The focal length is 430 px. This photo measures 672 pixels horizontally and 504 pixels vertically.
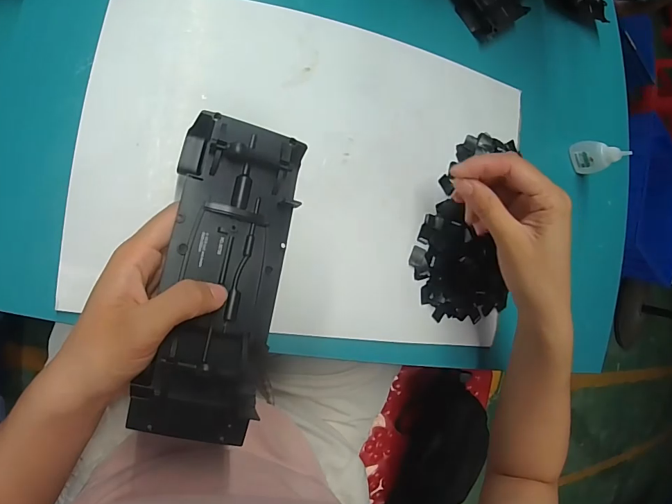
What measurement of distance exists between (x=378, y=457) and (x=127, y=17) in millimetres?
694

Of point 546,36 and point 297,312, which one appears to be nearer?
point 297,312

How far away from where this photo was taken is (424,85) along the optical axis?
1.153 ft

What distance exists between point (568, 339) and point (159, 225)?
0.958ft

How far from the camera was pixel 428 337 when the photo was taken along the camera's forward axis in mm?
359

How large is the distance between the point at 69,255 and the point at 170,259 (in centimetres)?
9.1

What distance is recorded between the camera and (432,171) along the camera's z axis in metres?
0.357

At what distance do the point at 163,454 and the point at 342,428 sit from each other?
0.193m

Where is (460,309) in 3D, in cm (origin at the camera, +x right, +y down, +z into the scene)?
(11.3, 4.9, 37.2)

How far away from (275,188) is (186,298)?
0.092 metres

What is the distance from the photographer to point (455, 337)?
1.217 ft

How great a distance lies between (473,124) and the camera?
14.69 inches

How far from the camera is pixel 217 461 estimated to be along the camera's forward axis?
0.317 metres

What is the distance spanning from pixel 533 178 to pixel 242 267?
196 millimetres

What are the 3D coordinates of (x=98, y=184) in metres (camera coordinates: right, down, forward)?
(-0.156, -0.048, 0.253)

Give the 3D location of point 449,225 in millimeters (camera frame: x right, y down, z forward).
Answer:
(96, -22, 351)

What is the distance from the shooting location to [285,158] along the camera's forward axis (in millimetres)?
261

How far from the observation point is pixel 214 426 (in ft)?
0.734

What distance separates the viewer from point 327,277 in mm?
321
